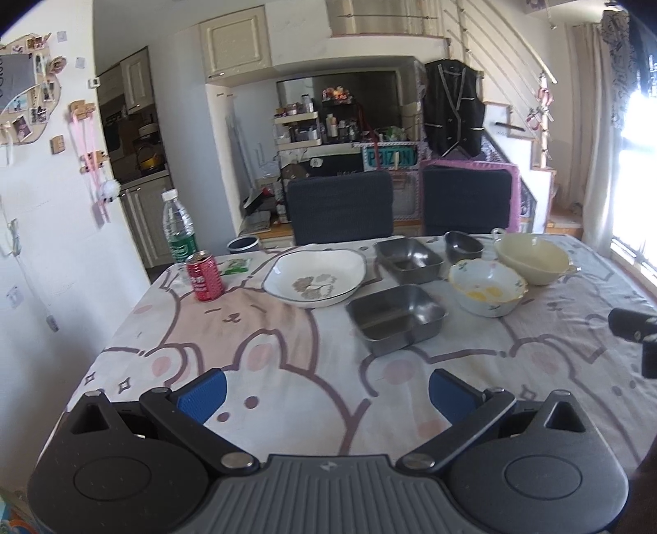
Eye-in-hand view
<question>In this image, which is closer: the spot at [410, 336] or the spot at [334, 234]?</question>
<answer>The spot at [410, 336].</answer>
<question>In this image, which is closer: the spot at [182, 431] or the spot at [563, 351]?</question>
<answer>The spot at [182, 431].</answer>
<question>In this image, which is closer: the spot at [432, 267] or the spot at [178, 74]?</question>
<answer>The spot at [432, 267].</answer>
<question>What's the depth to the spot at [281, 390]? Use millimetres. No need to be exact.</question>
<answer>405mm.</answer>
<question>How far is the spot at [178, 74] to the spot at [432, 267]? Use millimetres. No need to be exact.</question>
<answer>2240mm.</answer>
